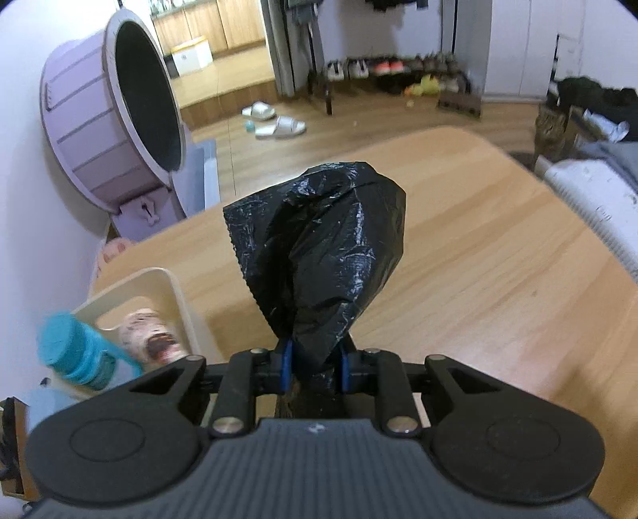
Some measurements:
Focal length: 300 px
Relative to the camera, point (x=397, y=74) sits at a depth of 61.1 in.
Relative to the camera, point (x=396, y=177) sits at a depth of 12.9 in.
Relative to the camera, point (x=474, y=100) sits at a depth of 57.0 in.
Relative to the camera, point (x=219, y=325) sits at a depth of 9.5 in.
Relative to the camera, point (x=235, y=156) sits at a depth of 53.0 in.
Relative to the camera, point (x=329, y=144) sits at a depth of 51.2 in.
